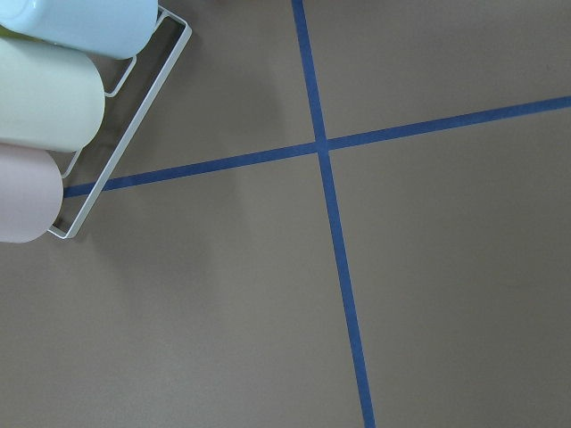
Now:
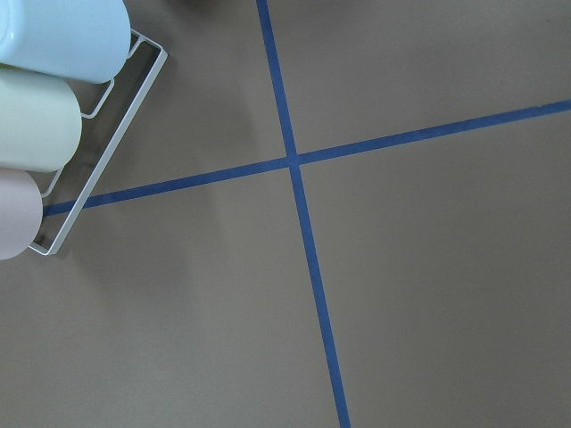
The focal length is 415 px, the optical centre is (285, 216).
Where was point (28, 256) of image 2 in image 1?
[47, 239]
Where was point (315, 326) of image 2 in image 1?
[340, 320]
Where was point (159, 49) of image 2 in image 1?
[183, 25]
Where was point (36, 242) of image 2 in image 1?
[54, 225]
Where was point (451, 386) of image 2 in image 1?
[482, 385]
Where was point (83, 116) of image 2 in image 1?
[105, 94]
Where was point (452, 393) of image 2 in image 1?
[482, 393]
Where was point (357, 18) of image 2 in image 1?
out of view
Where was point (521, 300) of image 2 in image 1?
[559, 298]
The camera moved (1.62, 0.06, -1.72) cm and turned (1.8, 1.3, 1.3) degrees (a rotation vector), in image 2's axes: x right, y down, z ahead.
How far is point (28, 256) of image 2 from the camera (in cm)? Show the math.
In image 1: (47, 239)
Lens distortion: small
Without the rotation = (47, 239) rotated by (-1.8, -1.3, -1.3) degrees = (34, 258)
Parallax in x = 34 - 28 = 6 px, too small to triangulate
Estimated depth ≈ 40.4 cm
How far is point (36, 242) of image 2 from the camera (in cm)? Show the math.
In image 1: (54, 225)
Lens distortion: small
Without the rotation = (54, 225) rotated by (-1.8, -1.3, -1.3) degrees = (42, 244)
Parallax in x = 42 - 36 = 6 px, too small to triangulate
Estimated depth ≈ 40.2 cm
